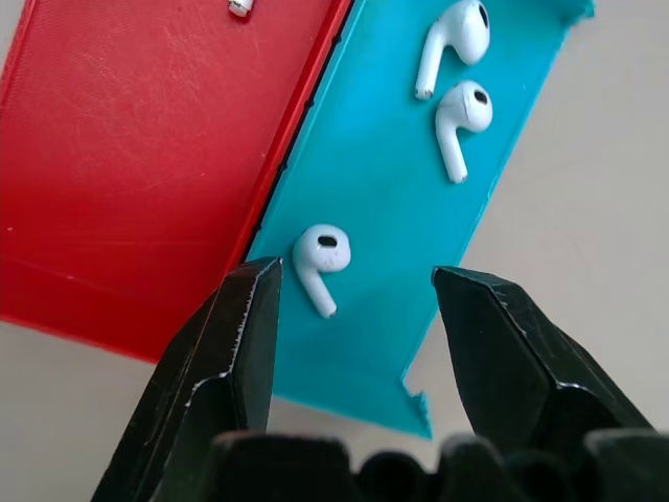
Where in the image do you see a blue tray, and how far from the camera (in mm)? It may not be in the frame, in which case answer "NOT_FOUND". (387, 199), 137mm
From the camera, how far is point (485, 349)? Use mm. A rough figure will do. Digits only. 77
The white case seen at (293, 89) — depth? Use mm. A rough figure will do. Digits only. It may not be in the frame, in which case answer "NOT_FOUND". NOT_FOUND
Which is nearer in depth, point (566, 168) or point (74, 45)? point (74, 45)
